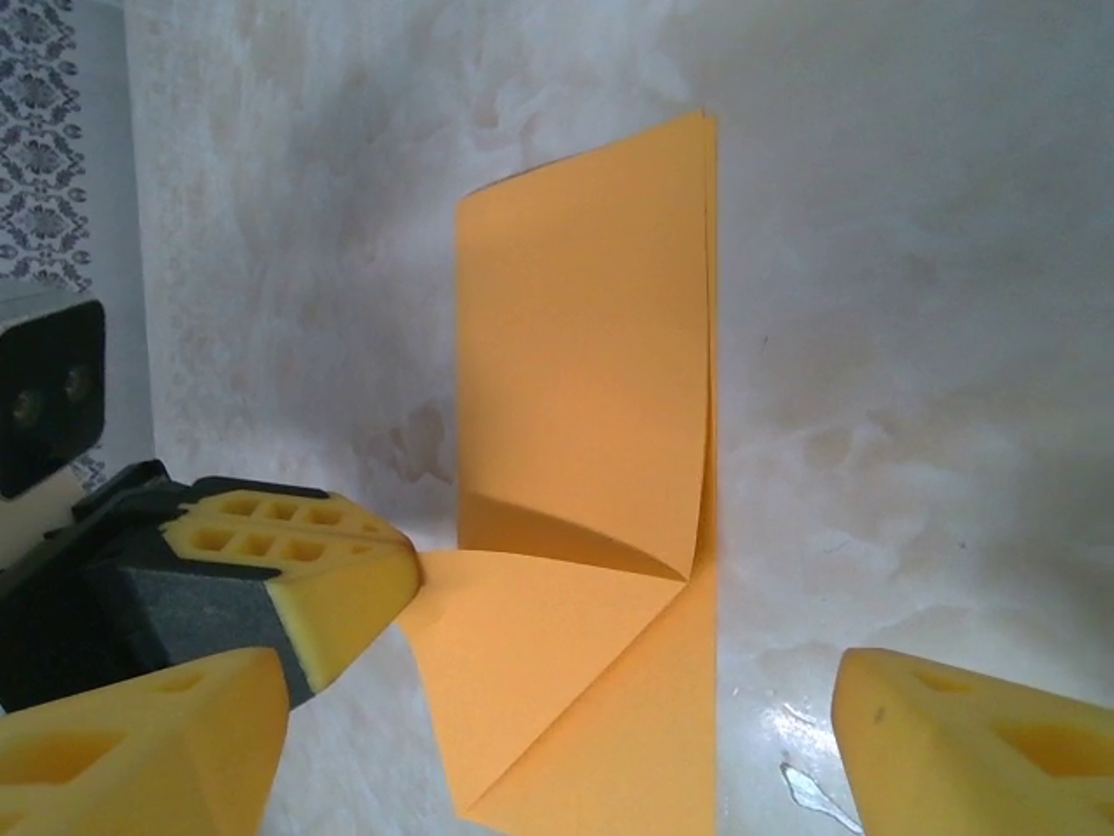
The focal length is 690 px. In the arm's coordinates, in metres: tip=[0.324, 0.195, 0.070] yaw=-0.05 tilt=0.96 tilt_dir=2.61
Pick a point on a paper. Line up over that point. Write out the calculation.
Paper: at (563, 634)
Going straight down, the gripper lands at: (802, 598)
Gap right in the picture ≈ -0.063 m
Gap up in the picture ≈ -0.023 m
Picture right, in the arm's axes = (cos(yaw), sin(yaw)) = (cos(-0.05), sin(-0.05)) = (0.999, -0.050)
Picture up, in the arm's axes = (-sin(yaw), cos(yaw)) = (0.050, 0.999)
Move = gap right * picture right + gap up * picture up = -0.063 * (0.999, -0.050) + (-0.023) * (0.050, 0.999) = (-0.064, -0.020) m
Target = tip + move = (0.324, 0.195) + (-0.064, -0.020) = (0.260, 0.175) m
Distance to move = sqrt((-0.064)^2 + (-0.020)^2) = 0.067 m
Lined up before the move (within 0.02 m)? 0.067 >= 0.02, so no
